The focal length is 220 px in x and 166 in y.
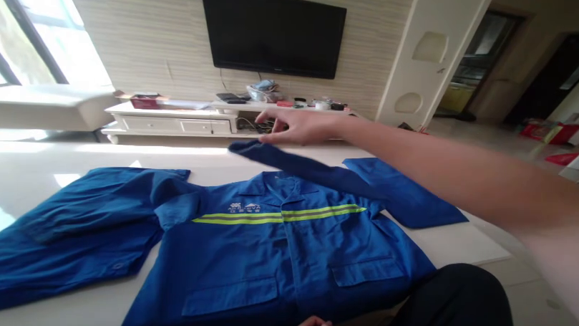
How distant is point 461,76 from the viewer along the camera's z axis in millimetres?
4295

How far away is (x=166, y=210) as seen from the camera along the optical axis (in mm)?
617

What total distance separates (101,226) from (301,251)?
1.570 feet

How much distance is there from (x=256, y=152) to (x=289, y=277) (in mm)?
352

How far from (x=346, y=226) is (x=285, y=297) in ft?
0.909

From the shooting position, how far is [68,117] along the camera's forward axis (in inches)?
86.58

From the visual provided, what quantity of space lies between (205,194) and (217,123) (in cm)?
139.1

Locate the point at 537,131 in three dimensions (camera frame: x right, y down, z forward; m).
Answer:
(4.304, -0.744, 3.278)

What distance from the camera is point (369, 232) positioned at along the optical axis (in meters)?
0.576

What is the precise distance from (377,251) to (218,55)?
2.221 meters

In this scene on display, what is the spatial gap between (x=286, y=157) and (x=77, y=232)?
0.541 meters

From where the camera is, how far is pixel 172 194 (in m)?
0.664

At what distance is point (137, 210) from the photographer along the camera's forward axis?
640 millimetres

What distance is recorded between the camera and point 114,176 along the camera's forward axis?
846mm

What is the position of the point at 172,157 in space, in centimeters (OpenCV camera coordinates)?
(-101.0, -5.4, 218.2)

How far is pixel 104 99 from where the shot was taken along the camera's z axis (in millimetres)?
1940

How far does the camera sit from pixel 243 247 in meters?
0.540

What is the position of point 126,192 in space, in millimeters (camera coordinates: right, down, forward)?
(-471, 122, 736)
